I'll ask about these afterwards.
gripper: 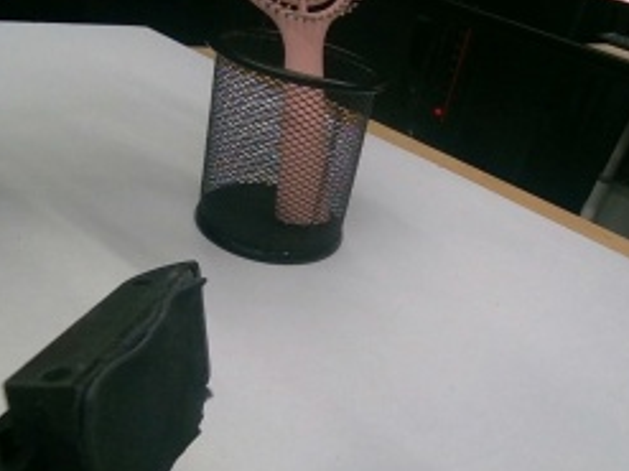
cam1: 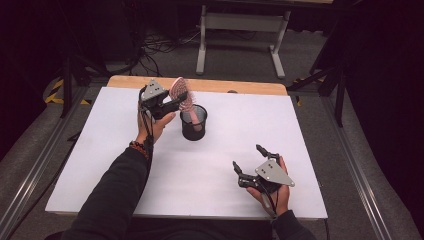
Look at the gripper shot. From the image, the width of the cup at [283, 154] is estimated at 0.075m.
